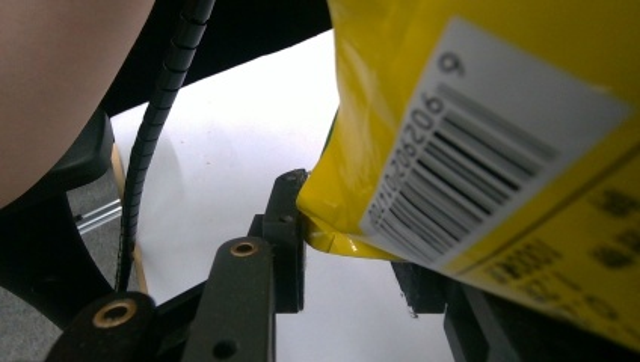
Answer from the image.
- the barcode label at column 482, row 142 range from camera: 42 mm
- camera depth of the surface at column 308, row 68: 358 mm
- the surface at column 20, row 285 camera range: 270 mm
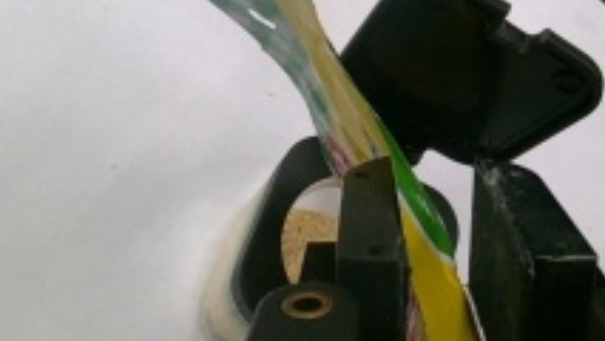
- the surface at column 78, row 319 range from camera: 258 mm
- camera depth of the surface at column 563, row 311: 75 mm
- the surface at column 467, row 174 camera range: 347 mm
